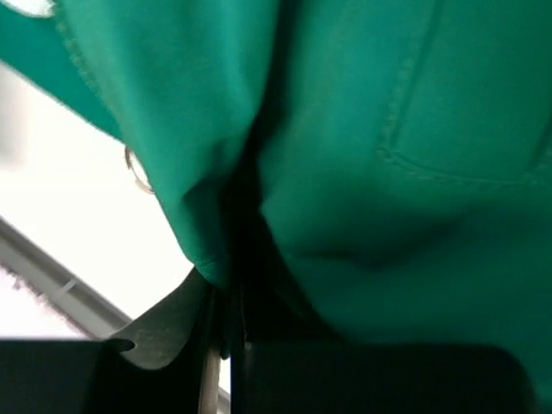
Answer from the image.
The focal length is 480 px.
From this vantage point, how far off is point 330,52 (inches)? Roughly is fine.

4 in

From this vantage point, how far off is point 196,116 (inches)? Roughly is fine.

4 in

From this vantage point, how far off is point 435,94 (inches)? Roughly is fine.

4 in

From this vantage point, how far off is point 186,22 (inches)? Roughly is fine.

4 in

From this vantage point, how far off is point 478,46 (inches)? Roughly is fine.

4 in

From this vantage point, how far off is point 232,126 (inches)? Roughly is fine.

4 in

